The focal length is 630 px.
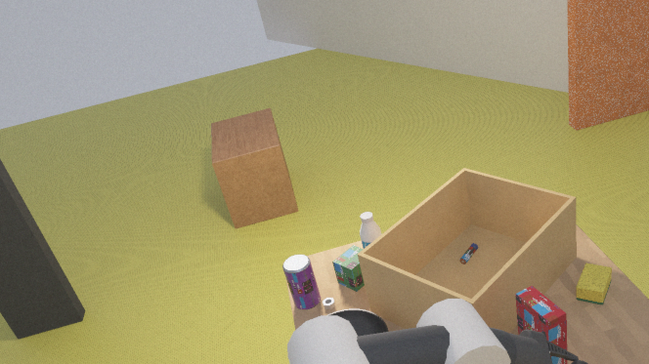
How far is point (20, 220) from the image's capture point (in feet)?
8.729

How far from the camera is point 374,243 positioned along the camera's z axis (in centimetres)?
137.1

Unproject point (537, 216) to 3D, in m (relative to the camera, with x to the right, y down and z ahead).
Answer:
(0.502, 0.081, 1.450)

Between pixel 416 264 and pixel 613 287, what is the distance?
0.443 metres

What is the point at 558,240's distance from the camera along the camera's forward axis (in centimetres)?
134.3

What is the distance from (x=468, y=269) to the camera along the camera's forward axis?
1.479m

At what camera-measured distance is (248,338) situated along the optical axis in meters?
2.594

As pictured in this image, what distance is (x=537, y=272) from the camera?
130.5 centimetres

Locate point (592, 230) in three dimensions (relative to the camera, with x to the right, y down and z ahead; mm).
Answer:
(1180, 215, 2685)

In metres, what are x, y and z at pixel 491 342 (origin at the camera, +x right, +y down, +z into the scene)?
(0.231, 0.223, 0.852)

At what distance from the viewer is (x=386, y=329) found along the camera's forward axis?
1.300m

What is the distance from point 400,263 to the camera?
4.769 feet

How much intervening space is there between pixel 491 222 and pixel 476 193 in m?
0.087

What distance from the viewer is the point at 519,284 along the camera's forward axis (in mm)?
1260
